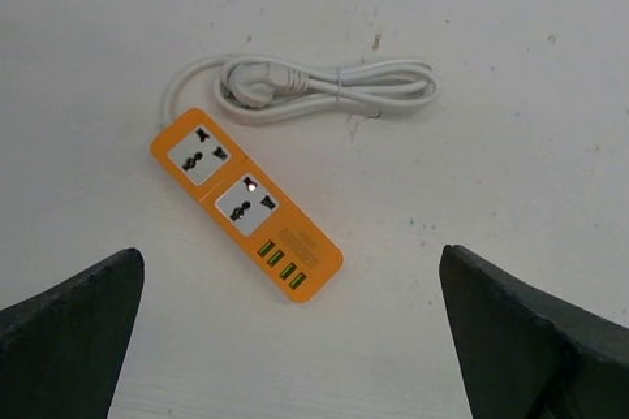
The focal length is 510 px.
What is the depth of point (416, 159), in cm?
41.3
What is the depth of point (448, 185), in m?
0.412
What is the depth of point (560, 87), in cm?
44.4
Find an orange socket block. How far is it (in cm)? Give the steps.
Position in the image: (232, 190)
Endpoints: (170, 125), (323, 283)
Size in the image = sqrt((323 - 170)^2 + (283 - 125)^2) = 220 px
Real size ≈ 15.7 cm
Distance = focal length * real size / size in the image = 510 * 15.7 / 220 = 36.4 cm
